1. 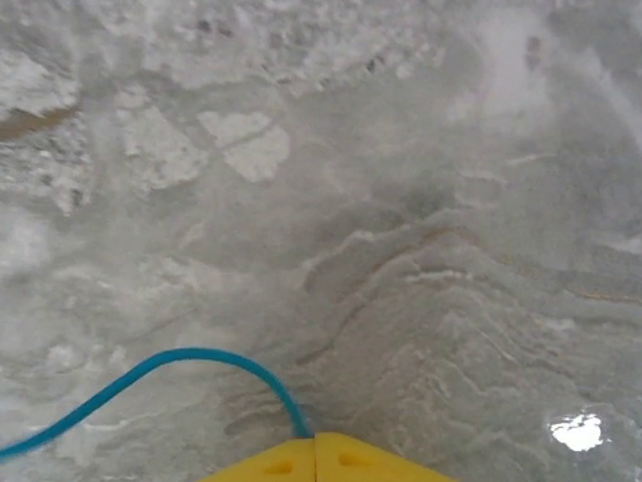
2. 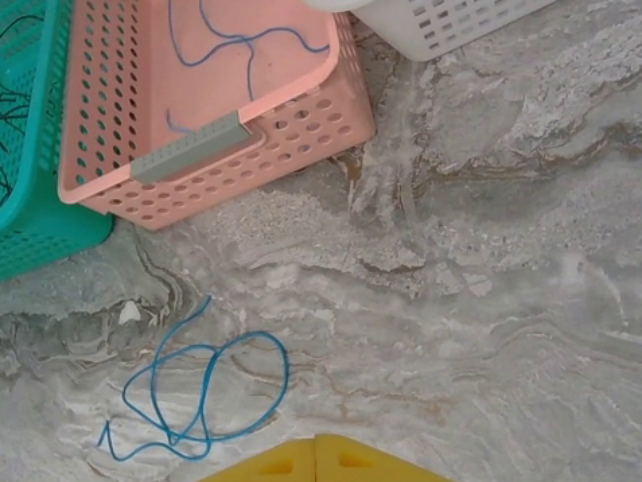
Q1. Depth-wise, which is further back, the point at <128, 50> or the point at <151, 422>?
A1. the point at <128, 50>

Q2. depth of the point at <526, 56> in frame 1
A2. about 90 mm

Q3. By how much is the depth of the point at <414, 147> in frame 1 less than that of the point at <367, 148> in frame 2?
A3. 259 mm

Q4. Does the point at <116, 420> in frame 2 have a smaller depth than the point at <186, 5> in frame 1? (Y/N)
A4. N

